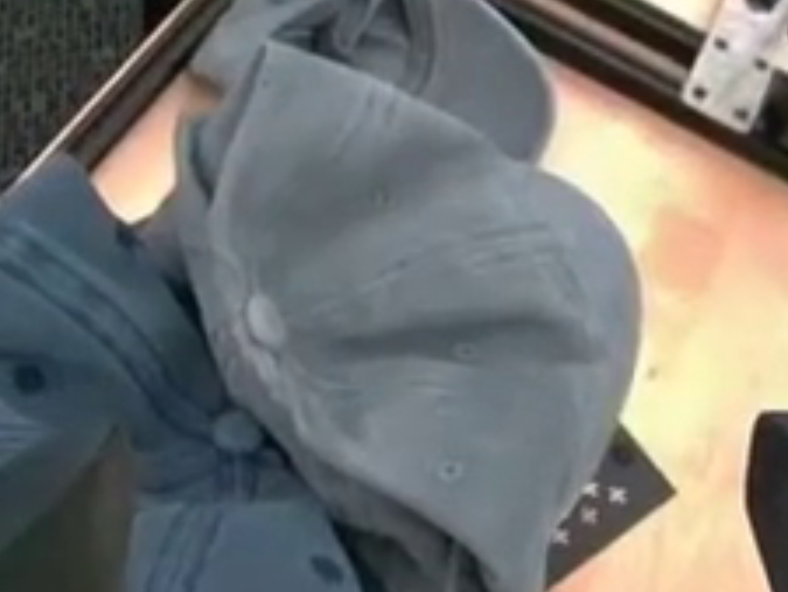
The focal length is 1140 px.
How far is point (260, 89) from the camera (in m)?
0.347
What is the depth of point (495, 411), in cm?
35.1
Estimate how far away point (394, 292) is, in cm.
35.3
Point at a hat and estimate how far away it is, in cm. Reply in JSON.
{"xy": [411, 274], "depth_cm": 35.5}
